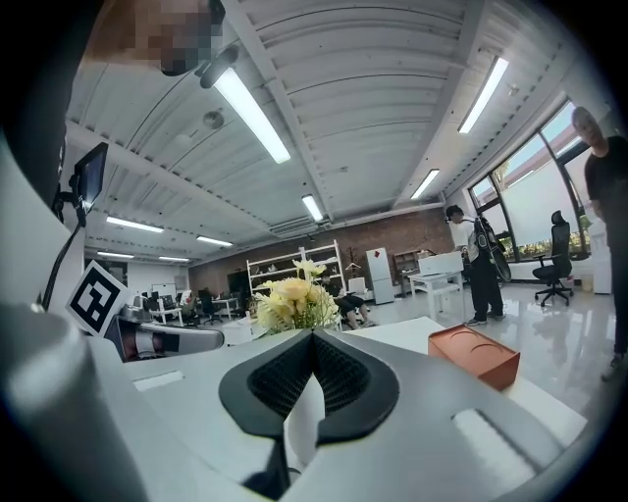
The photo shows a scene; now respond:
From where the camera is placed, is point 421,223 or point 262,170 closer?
point 262,170

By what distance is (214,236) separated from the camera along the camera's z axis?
3971 mm

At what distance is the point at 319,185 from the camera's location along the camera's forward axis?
2.567 metres

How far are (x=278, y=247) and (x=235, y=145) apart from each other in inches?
135.44

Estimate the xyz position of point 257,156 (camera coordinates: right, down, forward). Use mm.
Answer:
(-804, -1416, 1784)

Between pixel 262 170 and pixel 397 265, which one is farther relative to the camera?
pixel 397 265

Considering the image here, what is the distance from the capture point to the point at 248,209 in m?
3.148

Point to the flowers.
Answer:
(291, 300)

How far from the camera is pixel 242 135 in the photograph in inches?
55.01

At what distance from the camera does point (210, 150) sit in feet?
4.711

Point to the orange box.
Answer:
(473, 355)

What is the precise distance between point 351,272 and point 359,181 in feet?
8.029

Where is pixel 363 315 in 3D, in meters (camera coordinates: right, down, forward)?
(0.877, 1.052, 2.507)

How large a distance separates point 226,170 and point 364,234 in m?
3.804

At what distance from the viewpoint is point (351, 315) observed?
233.0cm

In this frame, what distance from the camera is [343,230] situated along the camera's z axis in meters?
4.457

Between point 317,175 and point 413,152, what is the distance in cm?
178.6

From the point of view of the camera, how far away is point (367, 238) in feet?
14.083

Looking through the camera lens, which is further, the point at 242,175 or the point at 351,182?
the point at 351,182
